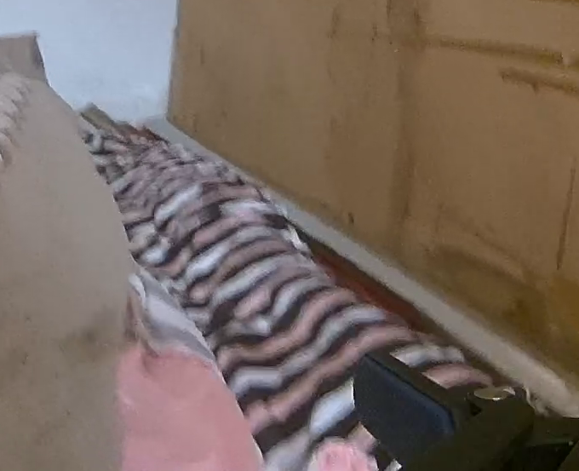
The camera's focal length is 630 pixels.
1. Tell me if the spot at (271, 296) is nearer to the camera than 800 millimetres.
Yes
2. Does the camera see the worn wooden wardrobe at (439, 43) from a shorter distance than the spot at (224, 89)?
Yes
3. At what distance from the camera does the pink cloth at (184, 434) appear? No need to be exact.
~255 millimetres
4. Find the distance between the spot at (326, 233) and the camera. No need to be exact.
~834 millimetres
